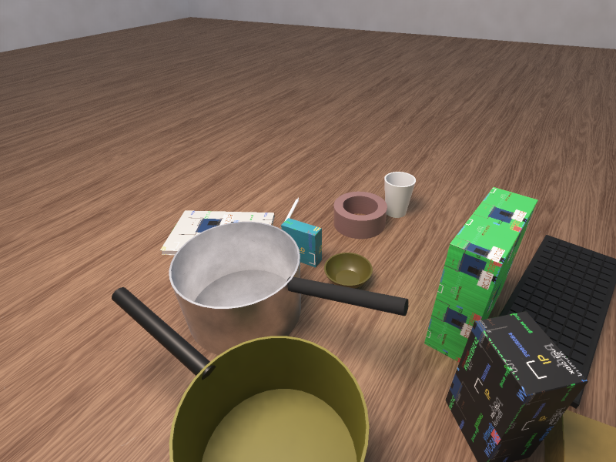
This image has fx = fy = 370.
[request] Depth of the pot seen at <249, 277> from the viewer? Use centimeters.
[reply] Roughly 70.1 centimetres.
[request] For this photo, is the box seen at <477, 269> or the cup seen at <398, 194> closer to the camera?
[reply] The box is closest.
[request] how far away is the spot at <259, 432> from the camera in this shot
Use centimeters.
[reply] Maybe 47.5 centimetres.
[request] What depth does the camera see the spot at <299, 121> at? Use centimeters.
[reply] I'd say 134.1 centimetres.
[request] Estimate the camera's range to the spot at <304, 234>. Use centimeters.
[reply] It's 68.6 centimetres away.
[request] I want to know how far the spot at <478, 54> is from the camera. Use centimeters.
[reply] 205.9 centimetres, roughly.
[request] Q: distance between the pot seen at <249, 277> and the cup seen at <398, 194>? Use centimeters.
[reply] Close to 36.3 centimetres.
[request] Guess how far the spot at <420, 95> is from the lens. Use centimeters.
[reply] Estimated at 152.4 centimetres.
